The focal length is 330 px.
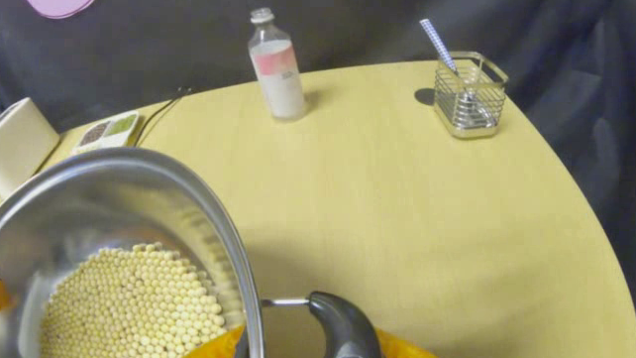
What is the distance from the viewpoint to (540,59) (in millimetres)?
528

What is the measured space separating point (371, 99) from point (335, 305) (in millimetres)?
445

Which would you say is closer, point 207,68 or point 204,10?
point 204,10

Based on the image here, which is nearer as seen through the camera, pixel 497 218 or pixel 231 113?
pixel 497 218

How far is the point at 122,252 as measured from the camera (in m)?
0.21

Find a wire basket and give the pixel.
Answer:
[468,95]

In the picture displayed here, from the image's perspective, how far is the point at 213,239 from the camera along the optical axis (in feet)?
0.53

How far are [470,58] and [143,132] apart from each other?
1.935ft

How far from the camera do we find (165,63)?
57.5 centimetres

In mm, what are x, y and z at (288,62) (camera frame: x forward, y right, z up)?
(427, -40, 187)

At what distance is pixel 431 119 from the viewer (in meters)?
0.44

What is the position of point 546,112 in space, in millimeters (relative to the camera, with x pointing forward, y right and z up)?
(641, 576, 199)

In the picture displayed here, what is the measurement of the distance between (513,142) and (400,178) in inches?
7.33

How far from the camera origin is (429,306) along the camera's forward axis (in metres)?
0.26

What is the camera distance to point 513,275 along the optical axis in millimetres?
260

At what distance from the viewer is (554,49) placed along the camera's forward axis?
499 mm

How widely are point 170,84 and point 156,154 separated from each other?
538 millimetres

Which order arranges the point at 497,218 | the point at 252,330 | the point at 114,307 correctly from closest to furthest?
the point at 252,330 → the point at 114,307 → the point at 497,218
